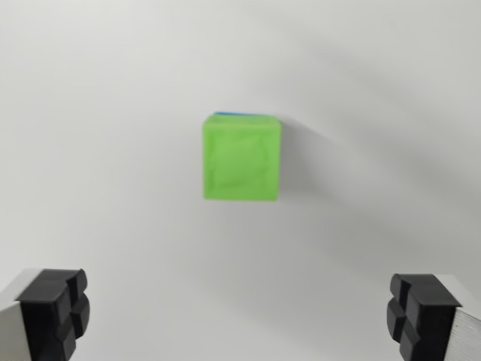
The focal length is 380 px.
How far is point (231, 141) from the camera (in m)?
0.261
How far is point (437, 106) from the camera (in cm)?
35.2
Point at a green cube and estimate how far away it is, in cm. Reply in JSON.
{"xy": [241, 142], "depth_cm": 26.2}
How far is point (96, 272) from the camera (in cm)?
39.8
